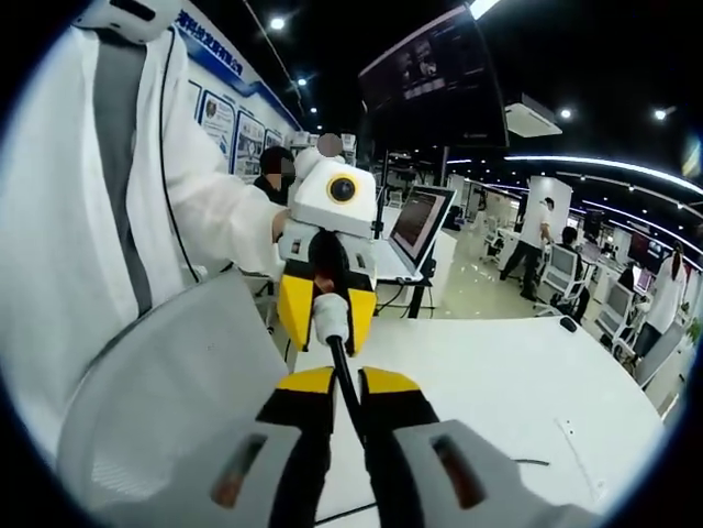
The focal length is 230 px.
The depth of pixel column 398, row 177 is 4.612 m.
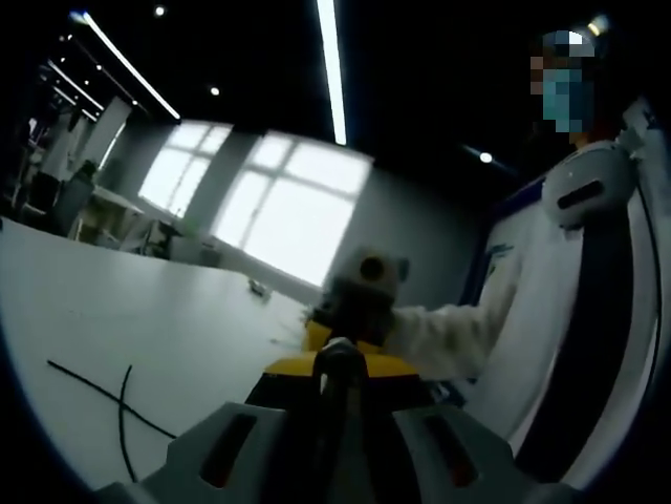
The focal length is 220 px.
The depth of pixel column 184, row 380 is 0.349 m.
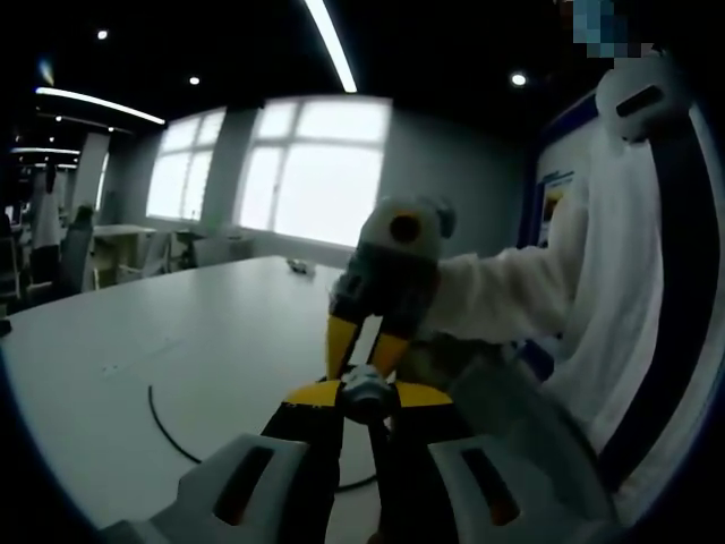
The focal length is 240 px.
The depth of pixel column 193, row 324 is 0.596 m.
